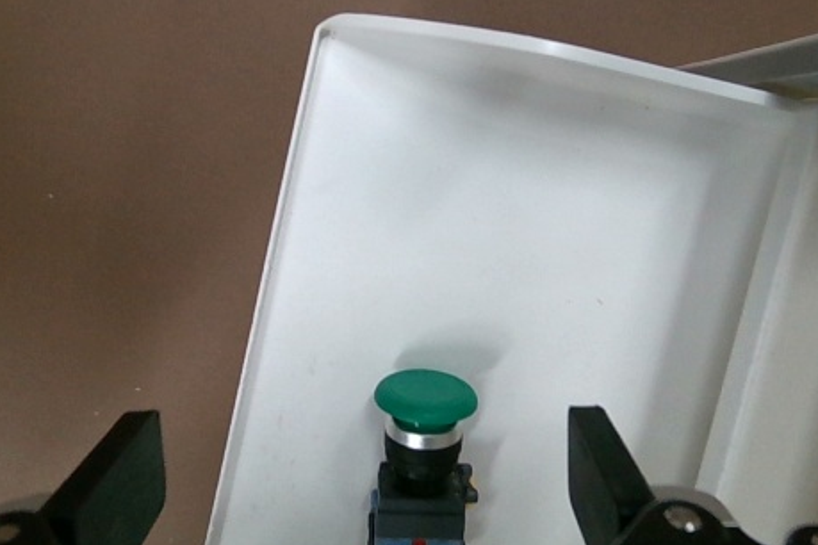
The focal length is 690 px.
Distance from the fingertips to the button at [423, 497]: 0.10 m.
